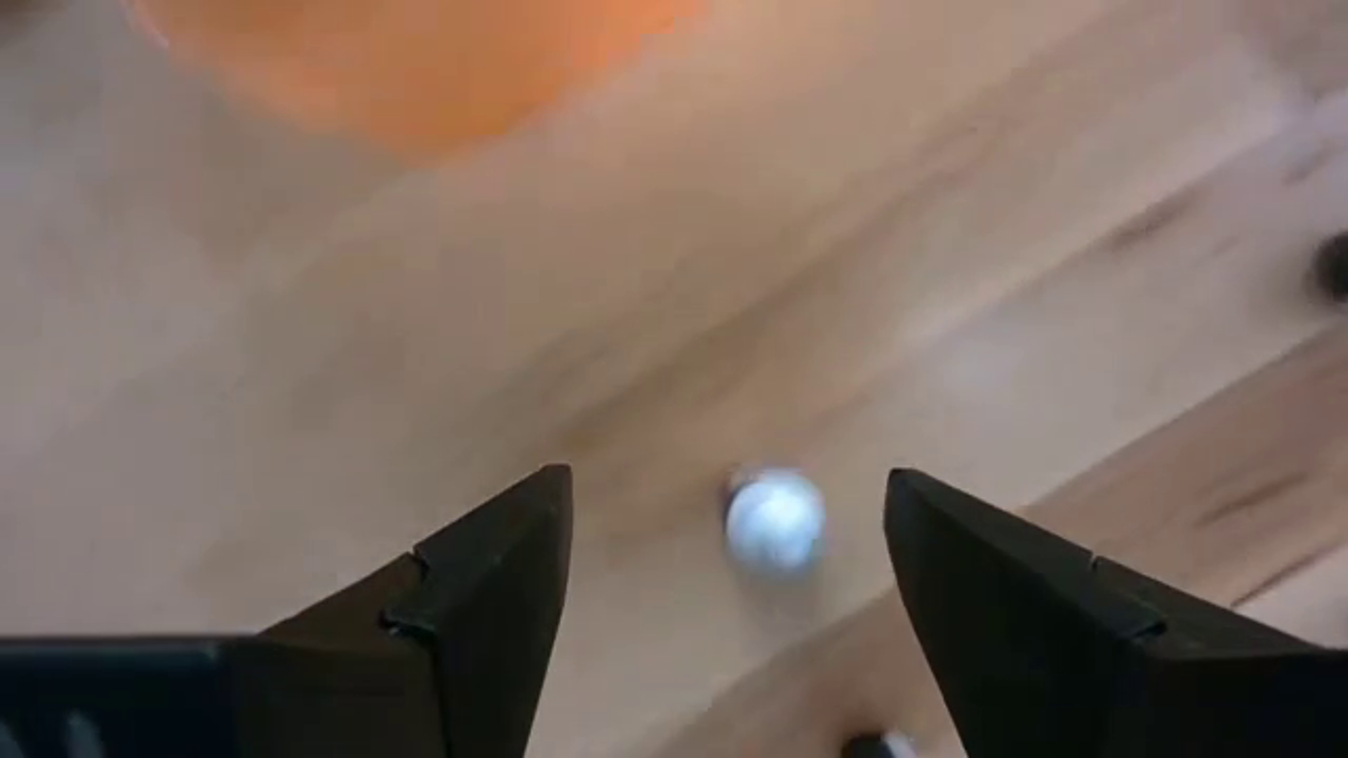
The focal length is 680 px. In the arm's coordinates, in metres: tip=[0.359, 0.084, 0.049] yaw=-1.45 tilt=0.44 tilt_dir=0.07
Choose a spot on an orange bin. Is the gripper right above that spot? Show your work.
Orange bin: at (424, 74)
Going straight down, the gripper lands at: (720, 487)
Gap right in the image ≈ -0.067 m
Gap up in the image ≈ 0.094 m
Image right, in the arm's axes = (cos(yaw), sin(yaw)) = (cos(-1.45), sin(-1.45)) = (0.121, -0.993)
Image up, in the arm's axes = (-sin(yaw), cos(yaw)) = (0.993, 0.121)
Move = gap right * image right + gap up * image up = -0.067 * (0.121, -0.993) + 0.094 * (0.993, 0.121) = (0.085, 0.078) m
Target = tip + move = (0.359, 0.084) + (0.085, 0.078) = (0.444, 0.162) m
Length of the move = sqrt(0.085^2 + 0.078^2) = 0.115 m
Lined up (within 0.02 m)? 0.115 >= 0.02, so no
